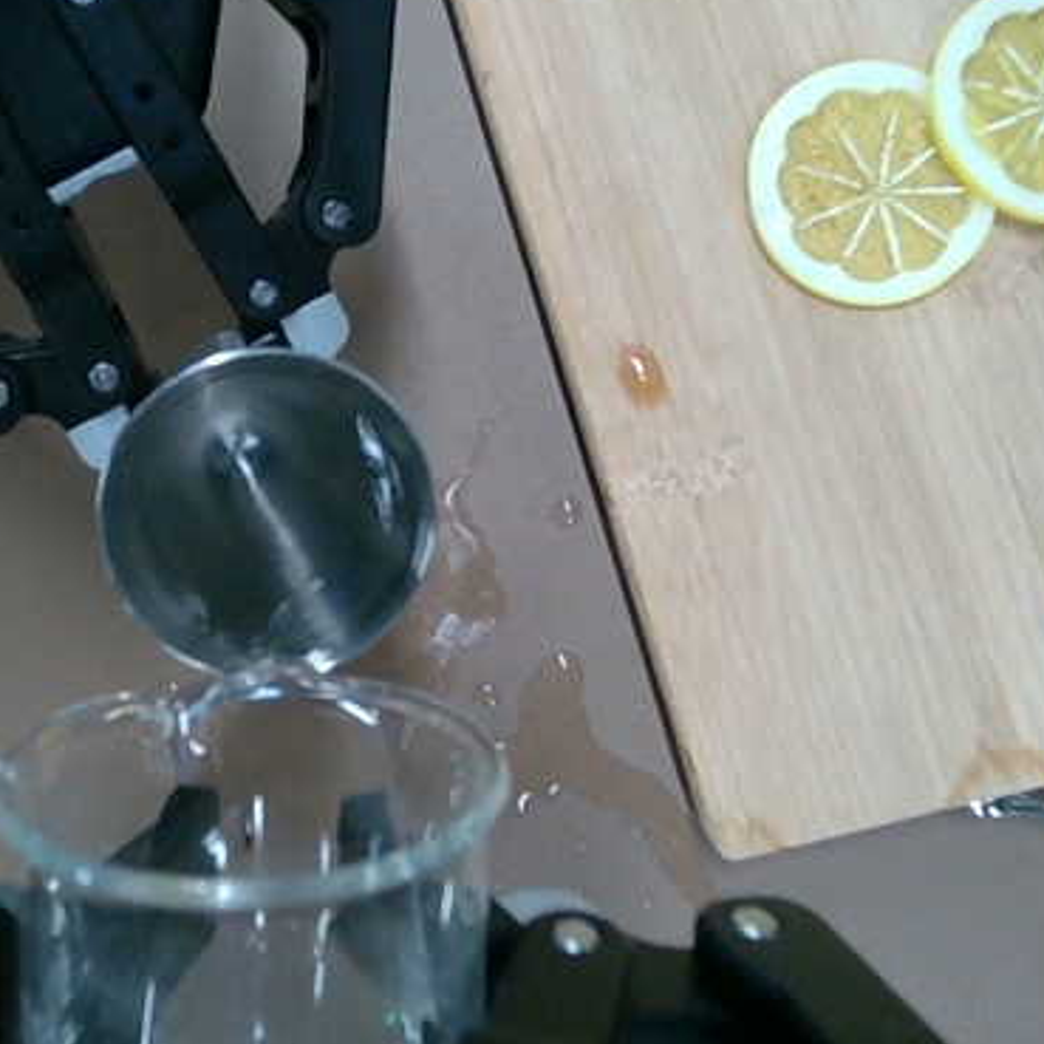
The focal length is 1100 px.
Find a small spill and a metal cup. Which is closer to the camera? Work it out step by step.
Small spill: pixel (638, 369), depth ~ 27.0 cm
Metal cup: pixel (267, 488), depth ~ 15.5 cm
Compare the depths: 15.5 < 27.0
Closer: metal cup
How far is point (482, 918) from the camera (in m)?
0.11
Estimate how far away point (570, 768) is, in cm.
28.6
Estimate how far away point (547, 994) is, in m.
0.10
